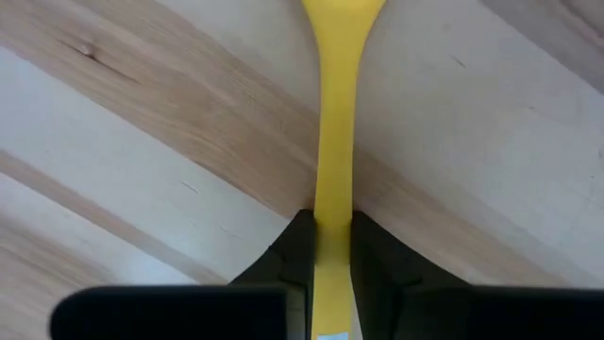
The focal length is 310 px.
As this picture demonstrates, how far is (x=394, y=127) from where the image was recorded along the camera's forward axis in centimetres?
9.7

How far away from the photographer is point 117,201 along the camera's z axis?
0.112m

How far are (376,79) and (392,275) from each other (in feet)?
0.192

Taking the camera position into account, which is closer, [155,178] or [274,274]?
[274,274]

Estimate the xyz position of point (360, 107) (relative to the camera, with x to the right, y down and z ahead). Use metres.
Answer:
(0.018, -0.020, 0.096)

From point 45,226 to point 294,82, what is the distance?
11.0cm

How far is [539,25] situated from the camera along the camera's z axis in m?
0.086

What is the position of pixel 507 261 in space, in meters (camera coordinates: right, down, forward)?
(0.074, 0.032, 0.109)

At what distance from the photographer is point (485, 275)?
0.112 meters

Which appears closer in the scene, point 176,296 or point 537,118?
point 176,296

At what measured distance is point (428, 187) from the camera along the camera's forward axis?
4.04 inches

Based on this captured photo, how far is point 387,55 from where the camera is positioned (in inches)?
3.58

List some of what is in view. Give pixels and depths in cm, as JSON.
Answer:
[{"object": "yellow spoon", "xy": [336, 112], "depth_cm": 9.1}]

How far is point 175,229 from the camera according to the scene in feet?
0.374

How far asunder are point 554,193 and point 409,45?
69mm

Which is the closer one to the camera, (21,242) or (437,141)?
(437,141)

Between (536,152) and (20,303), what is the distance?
20.7 centimetres

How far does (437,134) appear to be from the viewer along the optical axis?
97 millimetres
